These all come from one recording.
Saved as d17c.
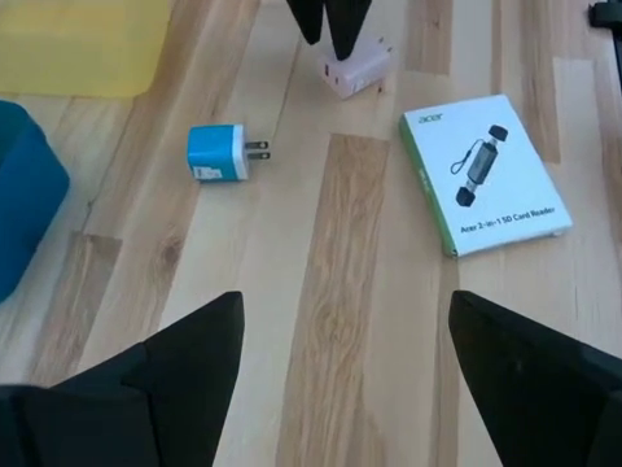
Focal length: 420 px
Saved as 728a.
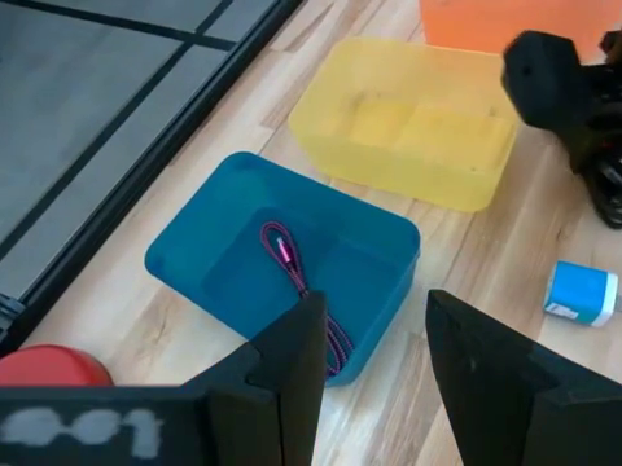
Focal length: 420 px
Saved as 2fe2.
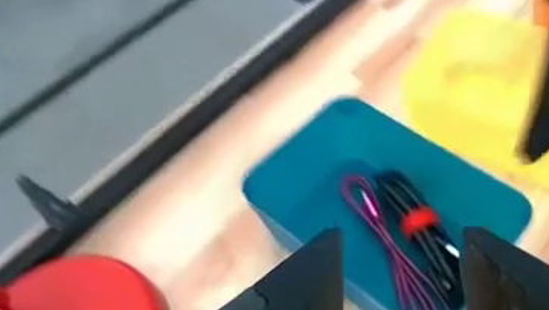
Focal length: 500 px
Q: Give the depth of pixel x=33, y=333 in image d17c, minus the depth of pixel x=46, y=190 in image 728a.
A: -61.9 inches.
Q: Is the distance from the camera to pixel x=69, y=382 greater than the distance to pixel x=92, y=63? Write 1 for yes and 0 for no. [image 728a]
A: 0
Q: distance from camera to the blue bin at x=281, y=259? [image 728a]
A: 14.3 inches.
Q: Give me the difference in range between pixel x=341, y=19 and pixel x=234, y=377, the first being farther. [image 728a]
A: 18.5 inches.
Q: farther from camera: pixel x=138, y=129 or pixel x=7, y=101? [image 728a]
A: Pixel x=7, y=101.
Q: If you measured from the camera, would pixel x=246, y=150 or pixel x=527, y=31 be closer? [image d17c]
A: Pixel x=246, y=150.
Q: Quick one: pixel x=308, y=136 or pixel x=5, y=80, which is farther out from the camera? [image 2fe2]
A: Pixel x=5, y=80.
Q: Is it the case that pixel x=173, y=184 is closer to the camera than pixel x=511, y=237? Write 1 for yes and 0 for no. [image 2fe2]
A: 0
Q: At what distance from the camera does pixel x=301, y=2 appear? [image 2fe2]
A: 81.2 inches.
